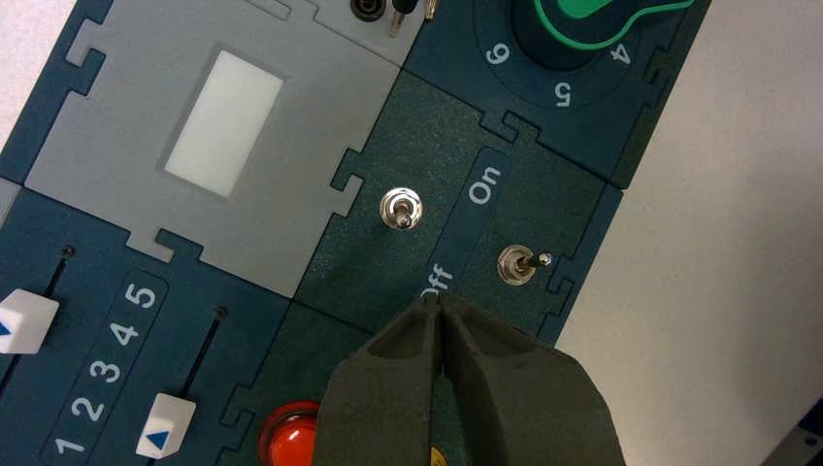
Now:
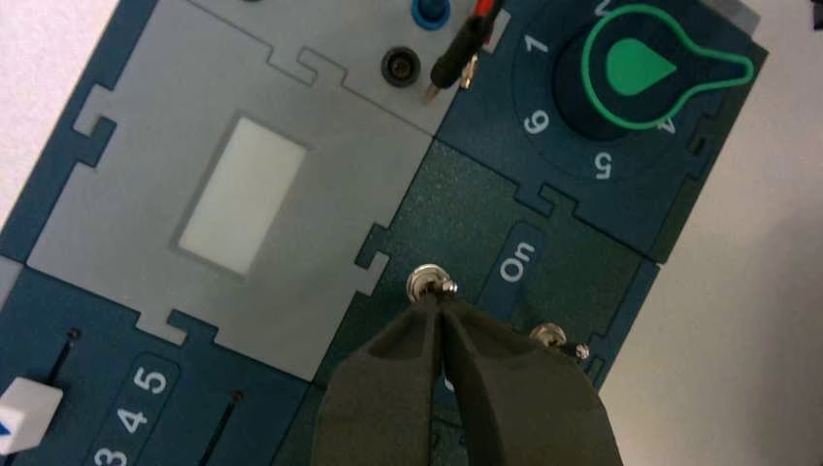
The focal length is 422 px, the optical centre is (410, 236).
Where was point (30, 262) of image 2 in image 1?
[27, 184]
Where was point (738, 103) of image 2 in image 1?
[689, 36]
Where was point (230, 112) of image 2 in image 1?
[211, 44]
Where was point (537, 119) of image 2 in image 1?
[498, 51]
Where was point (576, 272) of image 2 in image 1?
[542, 195]
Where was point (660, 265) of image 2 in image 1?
[623, 190]
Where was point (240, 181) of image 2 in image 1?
[221, 108]
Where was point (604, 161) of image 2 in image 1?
[563, 90]
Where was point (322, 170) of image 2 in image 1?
[298, 98]
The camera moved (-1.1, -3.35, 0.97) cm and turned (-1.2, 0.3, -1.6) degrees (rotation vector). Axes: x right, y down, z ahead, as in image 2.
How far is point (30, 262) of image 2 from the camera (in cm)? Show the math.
Match in image 1: (27, 184)
Lens distortion: small
Corrected for the turn = (27, 184) rotated by (1.2, -0.3, 1.6) degrees = (24, 164)
Disparity in y = 164 - 262 = -98 px
Pixels from centre = 164 - 236 = -72 px
Depth = (focal length * move down - pixels from centre * move ahead) / disparity = (422 * (-3.35) - (-72) * 0.97) / (-98) = (-1413.7 - (-69.84)) / (-98) = -1343.86 / (-98) = 13.7 cm
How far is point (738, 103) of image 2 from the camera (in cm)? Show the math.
Match in image 1: (689, 36)
Lens distortion: small
Corrected for the turn = (689, 36) rotated by (1.2, -0.3, 1.6) degrees = (694, 34)
Disparity in y = 34 - 103 = -69 px
Pixels from centre = 34 - 236 = -202 px
Depth = (focal length * move down - pixels from centre * move ahead) / disparity = (422 * (-3.35) - (-202) * 0.97) / (-69) = (-1413.7 - (-195.94)) / (-69) = -1217.76 / (-69) = 17.6 cm
